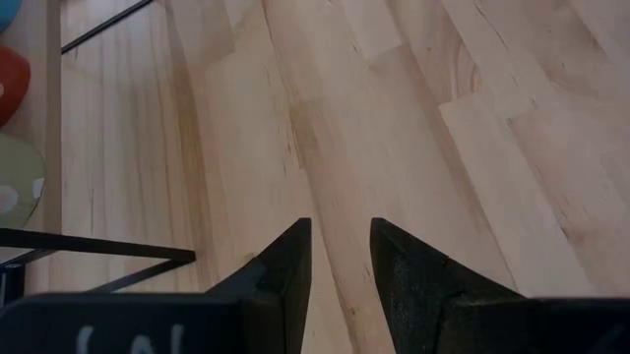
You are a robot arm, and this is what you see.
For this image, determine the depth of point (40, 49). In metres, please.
0.258

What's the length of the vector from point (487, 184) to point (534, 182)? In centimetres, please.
3.5

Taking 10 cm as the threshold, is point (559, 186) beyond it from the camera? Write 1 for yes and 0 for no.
1

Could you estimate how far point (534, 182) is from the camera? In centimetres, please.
25.9

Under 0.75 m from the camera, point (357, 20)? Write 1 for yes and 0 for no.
1

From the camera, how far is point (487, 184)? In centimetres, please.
26.8

